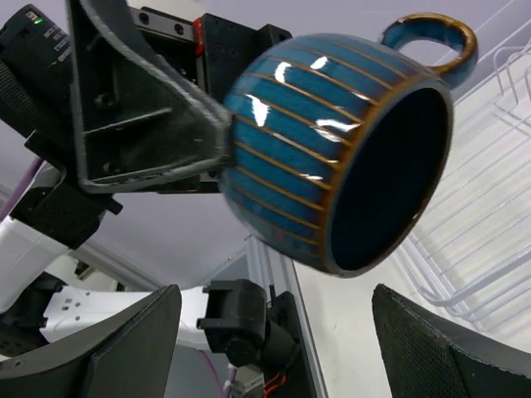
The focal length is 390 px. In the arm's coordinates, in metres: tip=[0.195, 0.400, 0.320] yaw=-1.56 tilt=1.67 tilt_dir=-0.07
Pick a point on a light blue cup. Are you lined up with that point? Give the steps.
Light blue cup: at (342, 127)
Spot straight below the gripper: below the image
Offset right in the image ≈ 0.056 m
Offset up in the image ≈ 0.000 m
Image right, in the arm's axes = (cos(yaw), sin(yaw)) = (cos(-1.56), sin(-1.56)) = (0.011, -1.000)
Image up, in the arm's axes = (-sin(yaw), cos(yaw)) = (1.000, 0.011)
Move = offset right · image right + offset up · image up = 0.056 · (0.011, -1.000) + 0.000 · (1.000, 0.011) = (0.001, -0.056) m
Target = tip + move = (0.195, 0.400) + (0.001, -0.056) = (0.196, 0.344) m
Distance to move = √(0.001² + (-0.056)²) = 0.056 m
Lined up (within 0.02 m)? 0.056 ≥ 0.02, so no
